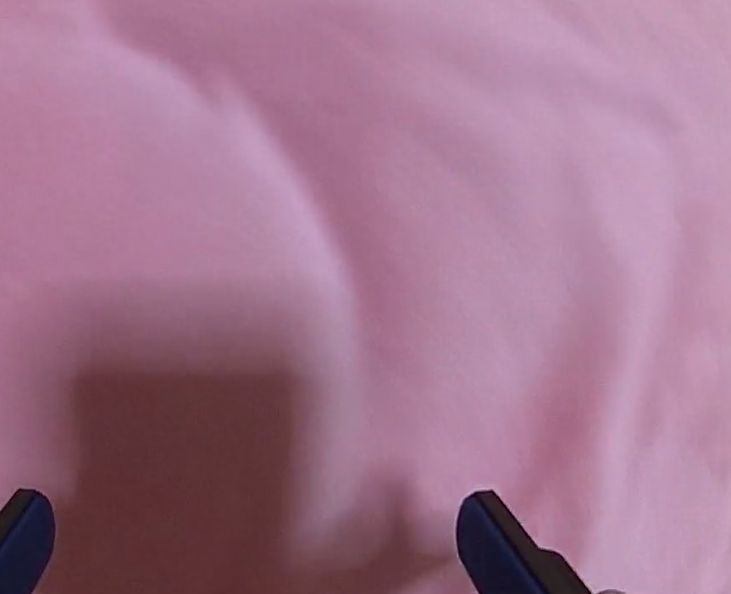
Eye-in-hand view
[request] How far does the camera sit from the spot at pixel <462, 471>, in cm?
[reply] 18.9
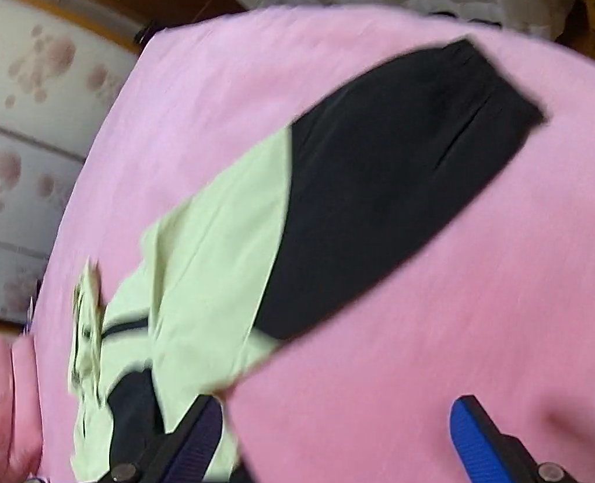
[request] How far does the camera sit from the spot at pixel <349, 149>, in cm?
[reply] 26.4
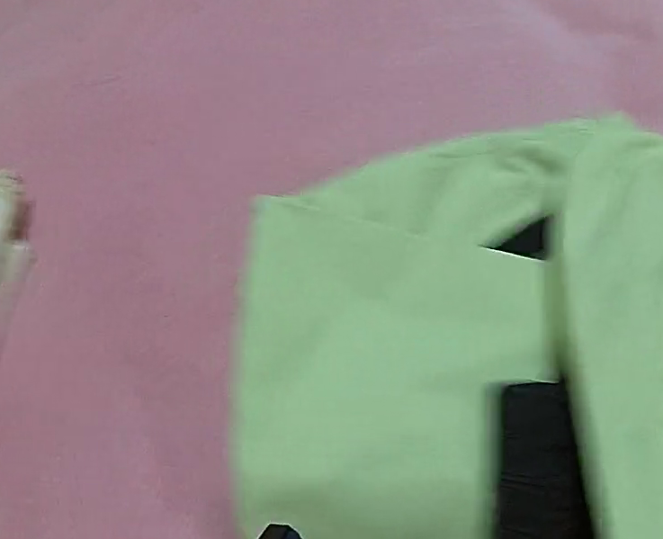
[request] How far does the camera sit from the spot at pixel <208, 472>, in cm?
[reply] 21.3
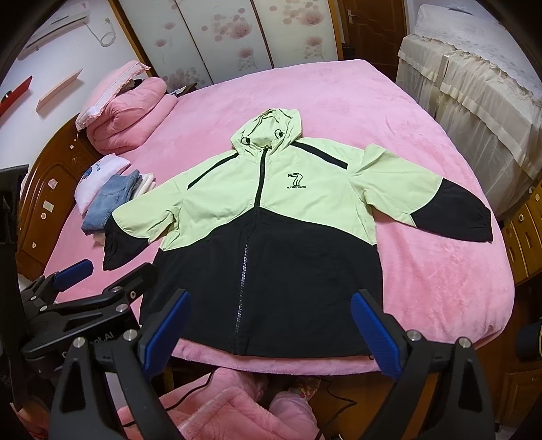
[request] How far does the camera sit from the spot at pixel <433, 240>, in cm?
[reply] 35.9
